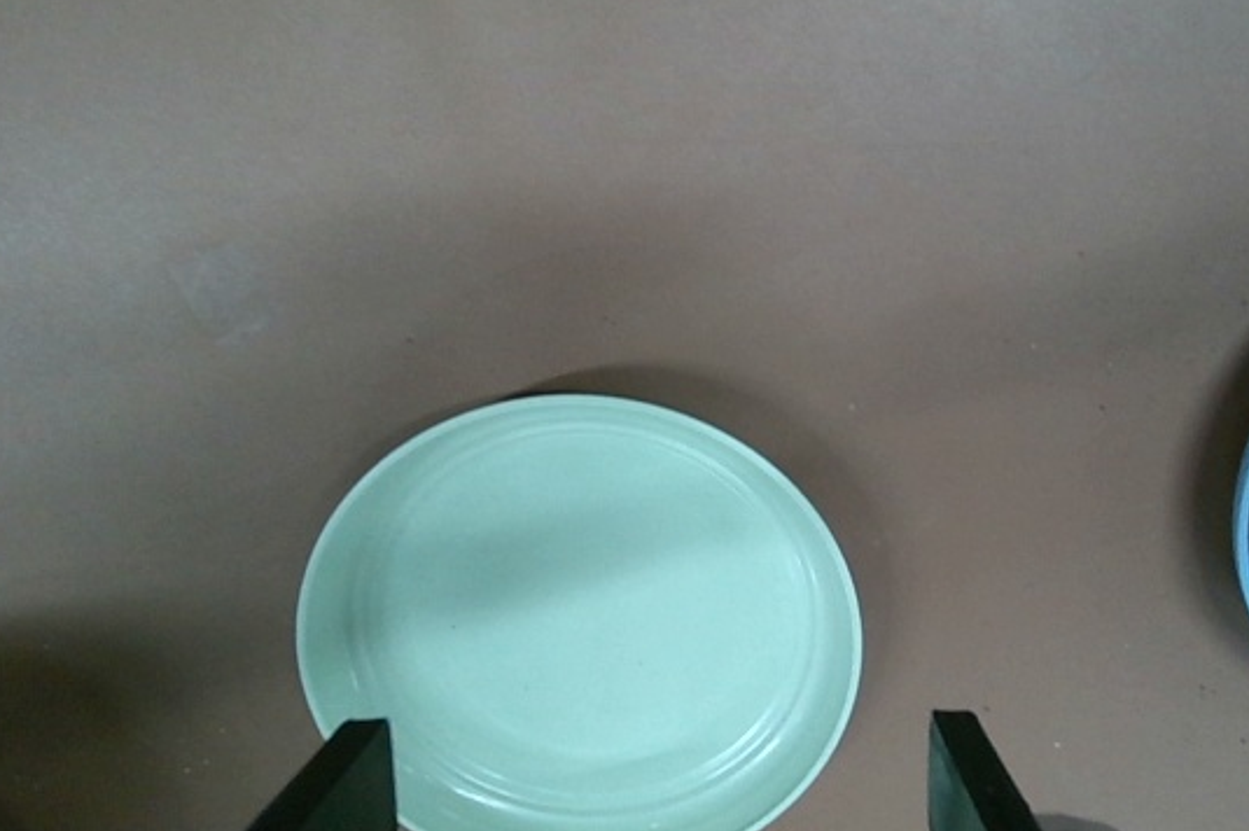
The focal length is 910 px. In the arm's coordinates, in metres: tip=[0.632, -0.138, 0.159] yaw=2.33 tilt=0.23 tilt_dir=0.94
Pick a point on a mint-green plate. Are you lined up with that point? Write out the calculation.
Mint-green plate: pixel (582, 636)
Going straight down, the gripper lands at: (675, 440)
Error right in the picture ≈ -0.039 m
Error up in the picture ≈ -0.082 m
Picture right, in the arm's axes = (cos(yaw), sin(yaw)) = (cos(2.33), sin(2.33)) = (-0.688, 0.725)
Picture up, in the arm's axes = (-sin(yaw), cos(yaw)) = (-0.725, -0.688)
Move = error right · picture right + error up · picture up = -0.039 · (-0.688, 0.725) + (-0.082) · (-0.725, -0.688) = (0.086, 0.028) m
Goal = tip + move = (0.632, -0.138) + (0.086, 0.028) = (0.718, -0.110) m
Distance to move = √(0.086² + 0.028²) = 0.090 m
Lined up (within 0.02 m)? 0.090 ≥ 0.02, so no
